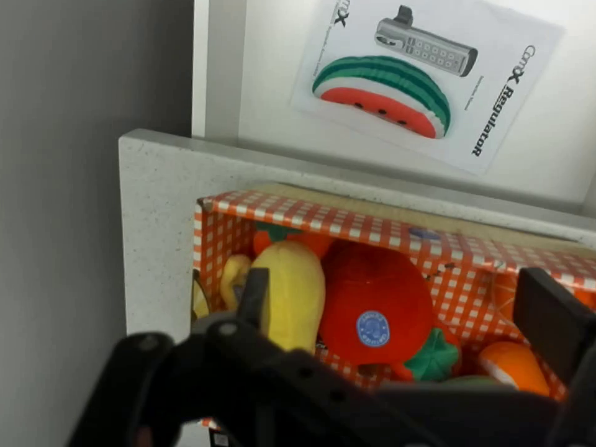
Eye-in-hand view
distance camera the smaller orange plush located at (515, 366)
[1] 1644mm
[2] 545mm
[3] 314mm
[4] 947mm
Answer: [3]
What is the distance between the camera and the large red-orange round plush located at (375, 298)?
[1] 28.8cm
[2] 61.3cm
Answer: [1]
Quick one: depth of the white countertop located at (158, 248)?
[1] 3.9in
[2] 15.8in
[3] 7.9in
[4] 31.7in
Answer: [2]
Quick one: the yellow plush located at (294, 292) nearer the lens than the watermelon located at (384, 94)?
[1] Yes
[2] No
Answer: [1]
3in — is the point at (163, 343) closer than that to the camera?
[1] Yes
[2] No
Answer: [2]
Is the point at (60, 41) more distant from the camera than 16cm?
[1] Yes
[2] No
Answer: [1]
